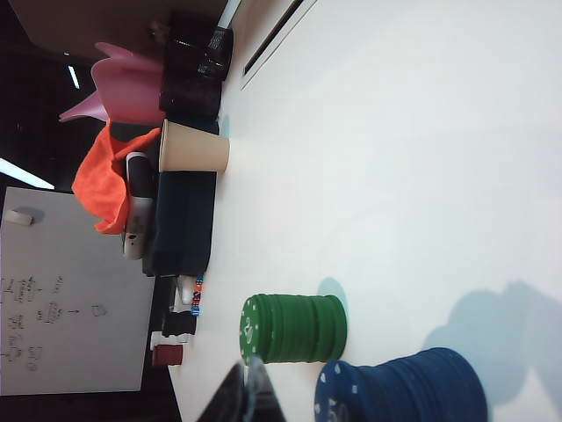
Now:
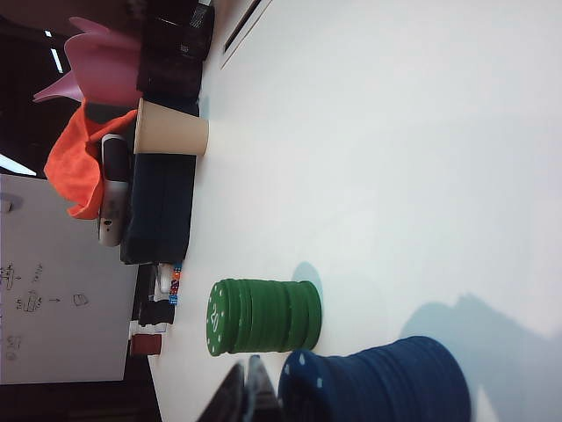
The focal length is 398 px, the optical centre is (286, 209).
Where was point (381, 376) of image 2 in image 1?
[408, 384]
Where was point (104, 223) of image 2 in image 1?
[128, 238]
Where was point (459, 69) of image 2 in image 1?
[471, 109]
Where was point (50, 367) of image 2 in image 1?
[69, 378]
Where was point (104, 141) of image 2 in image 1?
[128, 159]
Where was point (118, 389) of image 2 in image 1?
[135, 400]
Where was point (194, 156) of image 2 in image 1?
[215, 173]
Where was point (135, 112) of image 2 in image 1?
[158, 131]
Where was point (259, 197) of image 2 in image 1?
[282, 214]
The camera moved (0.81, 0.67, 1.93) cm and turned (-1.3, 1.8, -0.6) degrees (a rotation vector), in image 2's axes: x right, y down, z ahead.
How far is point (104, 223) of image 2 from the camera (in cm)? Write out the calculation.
In image 1: (128, 238)
Lens distortion: small
With the camera's turn undone = (128, 238) rotated by (1.3, -1.8, 0.6) degrees = (113, 228)
Parallax in x = 113 - 104 = 9 px, too small to triangulate
Depth by eye ≈ 66.6 cm
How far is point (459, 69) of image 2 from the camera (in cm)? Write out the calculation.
In image 1: (471, 109)
Lens distortion: small
With the camera's turn undone = (471, 109) rotated by (1.3, -1.8, 0.6) degrees = (458, 103)
Parallax in y = 103 - 69 = 34 px
Pixels from centre = 103 - 209 = -106 px
Depth = (focal length · move down - pixels from centre · move ahead) / parallax = (398 · 0.67 - (-106) · 1.93) / 34 = (266.66 - (-204.58)) / 34 = 471.24 / 34 = 13.9 cm
